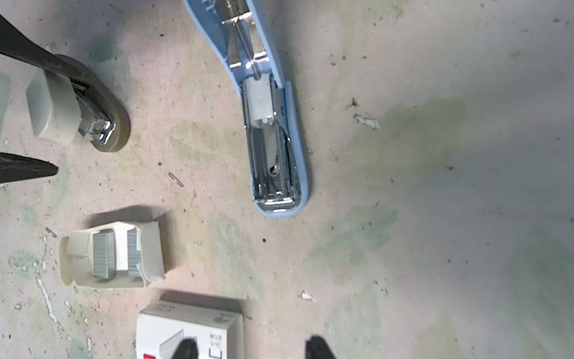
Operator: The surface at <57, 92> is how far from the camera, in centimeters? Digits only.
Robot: 17.9
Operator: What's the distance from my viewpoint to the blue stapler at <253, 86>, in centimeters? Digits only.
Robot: 16.6
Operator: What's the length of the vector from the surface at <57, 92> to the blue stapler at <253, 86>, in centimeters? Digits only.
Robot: 10.5
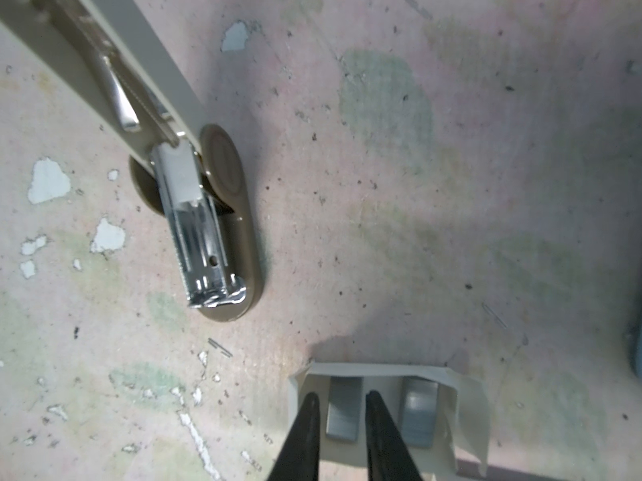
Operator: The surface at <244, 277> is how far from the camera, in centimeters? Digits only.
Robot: 10.3
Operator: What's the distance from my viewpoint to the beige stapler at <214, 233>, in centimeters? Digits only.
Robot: 9.7
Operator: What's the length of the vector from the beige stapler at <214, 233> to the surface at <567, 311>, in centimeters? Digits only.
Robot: 13.2
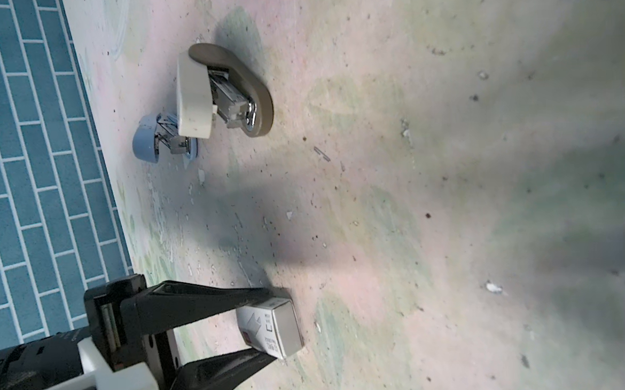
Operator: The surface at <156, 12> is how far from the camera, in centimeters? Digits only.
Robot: 31.0
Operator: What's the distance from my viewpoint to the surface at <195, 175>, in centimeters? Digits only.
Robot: 31.5
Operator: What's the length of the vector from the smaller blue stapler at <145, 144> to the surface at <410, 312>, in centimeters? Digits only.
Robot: 22.7
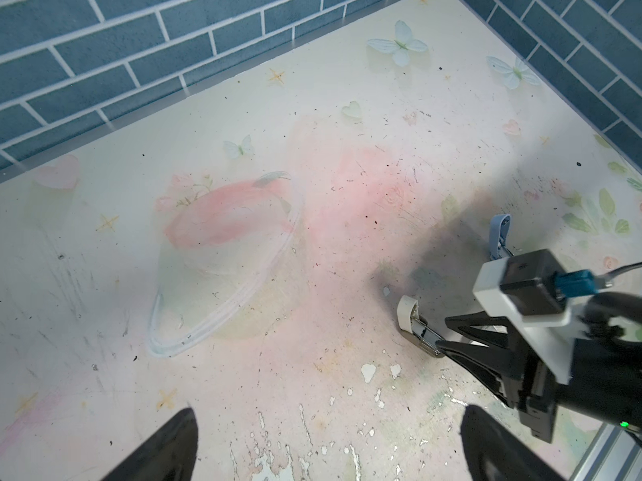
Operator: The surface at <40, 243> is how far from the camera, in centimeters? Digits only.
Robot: 33.8
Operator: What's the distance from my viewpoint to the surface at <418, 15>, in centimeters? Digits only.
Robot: 57.7
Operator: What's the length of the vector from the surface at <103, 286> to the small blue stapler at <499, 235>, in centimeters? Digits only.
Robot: 50.7
